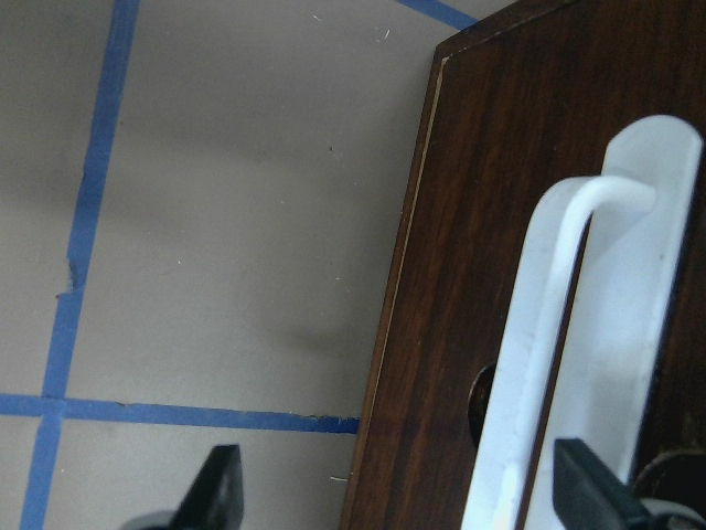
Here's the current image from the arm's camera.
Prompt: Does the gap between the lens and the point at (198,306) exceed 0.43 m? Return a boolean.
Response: False

